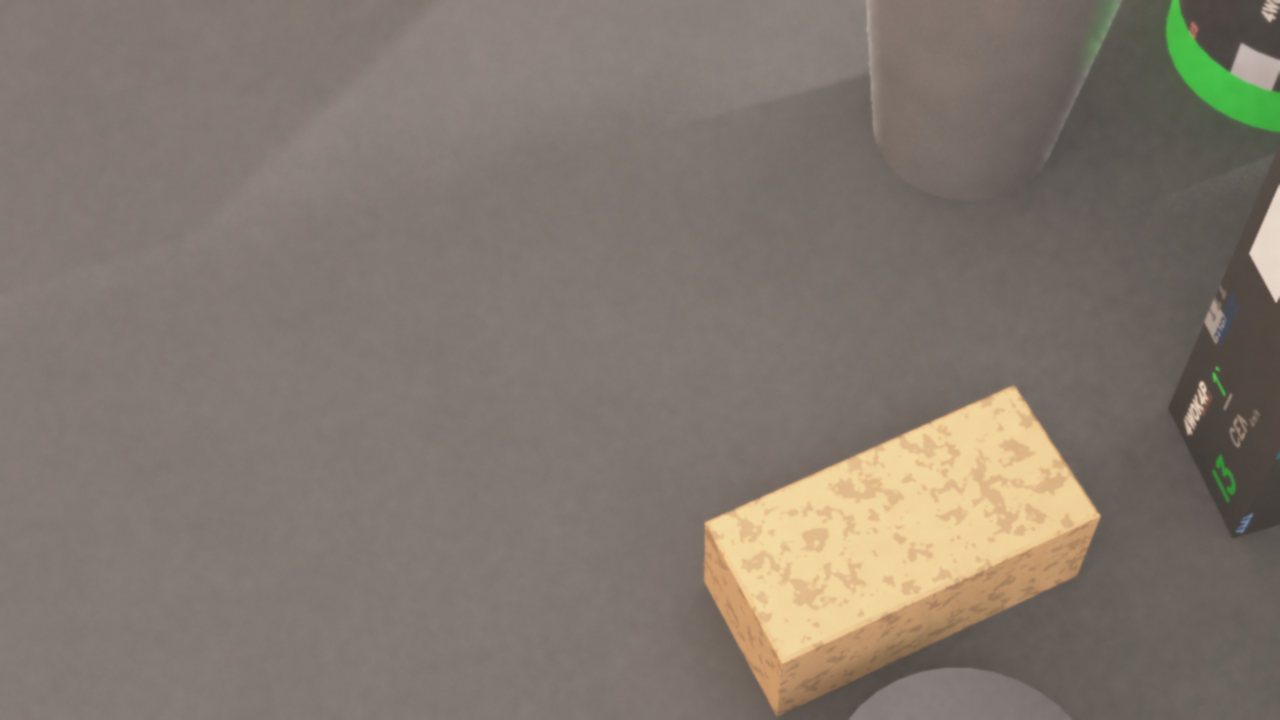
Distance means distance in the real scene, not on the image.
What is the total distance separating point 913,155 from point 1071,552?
11.1cm

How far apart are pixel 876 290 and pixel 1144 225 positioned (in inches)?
2.73

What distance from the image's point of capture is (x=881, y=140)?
1.640ft

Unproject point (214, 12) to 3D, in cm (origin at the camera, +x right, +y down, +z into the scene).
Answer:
(-11.4, -9.3, 53.4)

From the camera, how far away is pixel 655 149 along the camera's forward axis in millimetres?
508

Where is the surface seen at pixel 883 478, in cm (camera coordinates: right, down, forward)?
(5.2, 2.5, 42.4)

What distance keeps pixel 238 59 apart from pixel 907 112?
0.585ft

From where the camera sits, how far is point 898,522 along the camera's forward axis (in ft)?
1.373

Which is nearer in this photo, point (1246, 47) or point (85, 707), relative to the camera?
point (85, 707)

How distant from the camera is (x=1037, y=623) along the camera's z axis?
44.1 cm

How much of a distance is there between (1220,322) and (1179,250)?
0.068m

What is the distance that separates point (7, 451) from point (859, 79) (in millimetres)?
231

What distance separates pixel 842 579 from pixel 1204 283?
0.135 meters

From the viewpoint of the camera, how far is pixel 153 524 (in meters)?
0.458

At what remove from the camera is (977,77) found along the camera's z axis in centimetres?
44.6

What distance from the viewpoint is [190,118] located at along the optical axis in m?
0.517

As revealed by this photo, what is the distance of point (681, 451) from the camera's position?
1.524 feet

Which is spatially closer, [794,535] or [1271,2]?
[794,535]

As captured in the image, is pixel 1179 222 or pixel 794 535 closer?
pixel 794 535

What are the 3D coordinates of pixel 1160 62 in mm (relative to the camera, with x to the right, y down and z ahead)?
(135, -77, 518)

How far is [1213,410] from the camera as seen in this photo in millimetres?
441
